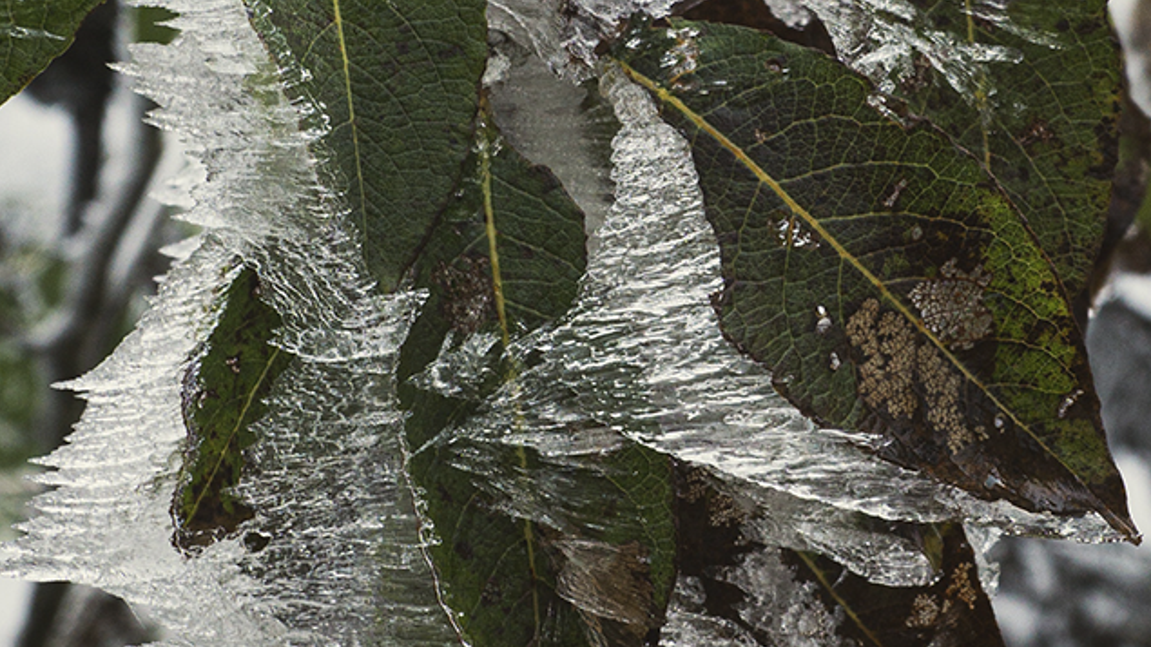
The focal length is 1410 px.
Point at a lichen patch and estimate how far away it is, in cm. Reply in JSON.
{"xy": [907, 374], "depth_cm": 14.9}
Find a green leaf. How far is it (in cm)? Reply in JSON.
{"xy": [889, 274], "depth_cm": 15.0}
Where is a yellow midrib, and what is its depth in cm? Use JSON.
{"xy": [849, 261], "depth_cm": 15.1}
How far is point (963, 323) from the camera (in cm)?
15.0
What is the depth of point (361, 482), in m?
0.164
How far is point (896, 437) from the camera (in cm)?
14.8
